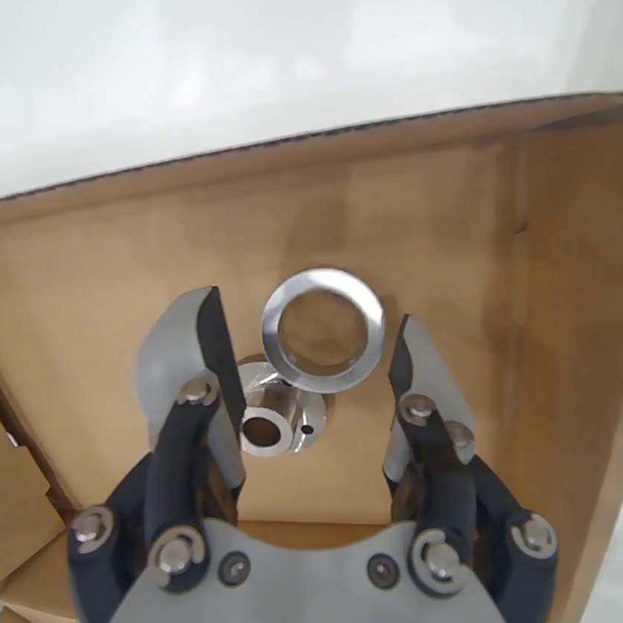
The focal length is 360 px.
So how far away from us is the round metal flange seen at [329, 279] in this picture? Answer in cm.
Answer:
Looks like 14.0 cm.
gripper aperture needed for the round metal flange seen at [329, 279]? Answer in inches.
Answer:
Just about 2.0 in.
